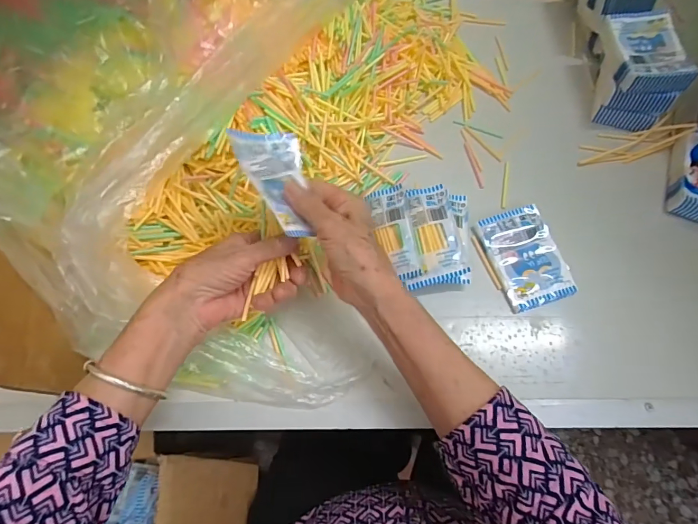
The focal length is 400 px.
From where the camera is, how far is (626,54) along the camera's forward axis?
444 mm

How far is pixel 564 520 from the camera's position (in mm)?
260

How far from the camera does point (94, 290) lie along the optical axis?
1.056 ft

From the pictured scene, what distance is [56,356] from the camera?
0.335 meters

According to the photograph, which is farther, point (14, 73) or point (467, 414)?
point (14, 73)

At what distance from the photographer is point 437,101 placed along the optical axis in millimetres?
511

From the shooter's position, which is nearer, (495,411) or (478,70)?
(495,411)

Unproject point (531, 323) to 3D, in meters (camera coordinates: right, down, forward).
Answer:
(0.186, 0.063, 0.406)

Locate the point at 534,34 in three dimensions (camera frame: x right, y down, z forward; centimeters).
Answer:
(25.9, -31.6, 55.0)

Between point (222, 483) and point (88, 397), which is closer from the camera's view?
point (88, 397)

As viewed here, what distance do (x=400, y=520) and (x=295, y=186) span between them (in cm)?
32.0

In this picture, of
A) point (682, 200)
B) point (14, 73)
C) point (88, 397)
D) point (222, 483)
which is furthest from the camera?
point (222, 483)

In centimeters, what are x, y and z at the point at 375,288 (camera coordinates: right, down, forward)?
(2.1, 2.1, 30.8)

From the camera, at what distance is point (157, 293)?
315mm

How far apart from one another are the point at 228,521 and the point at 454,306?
0.376 m

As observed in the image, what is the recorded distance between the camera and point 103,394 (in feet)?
0.942

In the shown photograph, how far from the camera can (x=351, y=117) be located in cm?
48.1

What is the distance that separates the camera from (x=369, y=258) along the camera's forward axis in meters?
0.307

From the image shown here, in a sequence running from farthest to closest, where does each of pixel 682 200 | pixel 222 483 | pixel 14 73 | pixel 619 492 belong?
pixel 619 492 → pixel 222 483 → pixel 682 200 → pixel 14 73

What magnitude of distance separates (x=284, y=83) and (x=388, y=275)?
0.953ft

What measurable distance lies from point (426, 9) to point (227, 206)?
0.404 m

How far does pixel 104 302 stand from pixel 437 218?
1.027ft

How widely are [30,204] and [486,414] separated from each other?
389 mm
